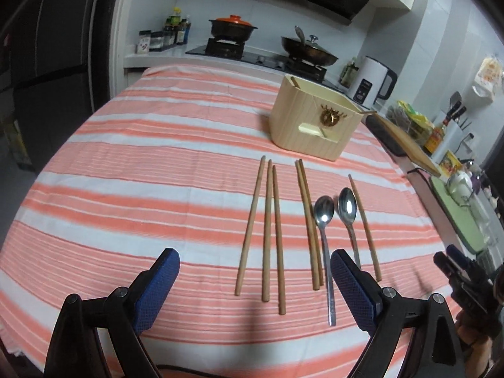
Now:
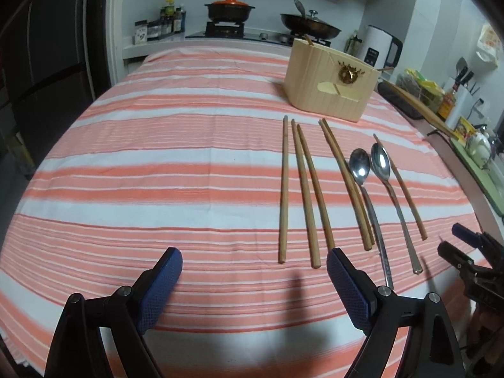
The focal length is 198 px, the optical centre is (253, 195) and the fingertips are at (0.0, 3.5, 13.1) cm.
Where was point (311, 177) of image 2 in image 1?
[275, 221]
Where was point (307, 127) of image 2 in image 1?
[283, 168]
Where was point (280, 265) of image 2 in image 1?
[236, 296]
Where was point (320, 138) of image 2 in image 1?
[293, 181]
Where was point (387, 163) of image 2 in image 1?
[354, 208]
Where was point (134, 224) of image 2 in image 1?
[122, 251]
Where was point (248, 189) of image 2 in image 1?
[218, 230]
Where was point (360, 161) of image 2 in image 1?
[323, 209]
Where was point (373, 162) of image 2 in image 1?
[339, 207]
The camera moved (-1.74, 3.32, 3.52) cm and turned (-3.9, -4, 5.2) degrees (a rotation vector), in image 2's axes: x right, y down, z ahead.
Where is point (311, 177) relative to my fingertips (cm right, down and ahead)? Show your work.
Match in image 1: (275, 221)
Lens distortion: small
Corrected for the turn = (275, 221) rotated by (3.9, 4, -5.2) degrees = (291, 205)
Disparity in y = 205 - 177 = 28 px
Pixels from centre = 205 - 195 = 10 px
Depth = (focal length * move down - pixels from centre * move ahead) / disparity = (198 * 3.32 - 10 * 3.52) / 28 = (657.36 - 35.2) / 28 = 622.16 / 28 = 22.2 cm
Right of the camera ~ 6.7 cm
Down from the camera ~ -2.1 cm
From the fingertips = (right, down, depth) - fingertips = (6.7, -2.1, 22.2) - (0.0, 3.5, 13.1) = (6.7, -5.6, 9.1) cm
Between the fingers? no
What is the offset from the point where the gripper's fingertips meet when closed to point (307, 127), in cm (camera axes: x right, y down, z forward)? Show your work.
Match in image 1: (283, 168)
Lens distortion: too large to triangulate
Estimated depth ~ 29.0 cm
Right of the camera ~ 8.5 cm
Down from the camera ~ -10.8 cm
From the fingertips = (right, down, depth) - fingertips = (8.5, -10.8, 29.0) - (0.0, 3.5, 13.1) = (8.5, -14.3, 15.9) cm
Between the fingers? no
